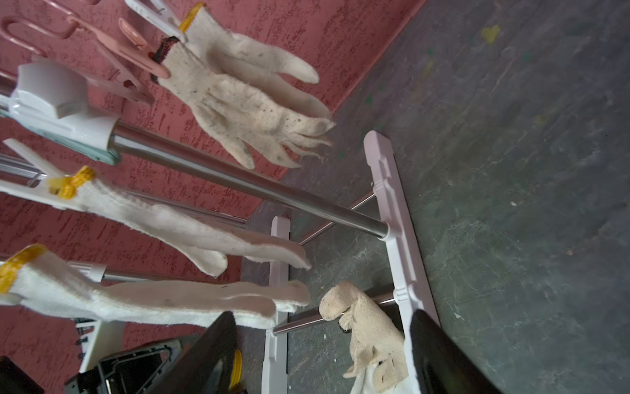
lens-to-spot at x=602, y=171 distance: 8.7 inches
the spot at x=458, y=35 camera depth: 15.6 inches
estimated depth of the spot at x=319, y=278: 21.0 inches
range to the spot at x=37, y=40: 19.8 inches
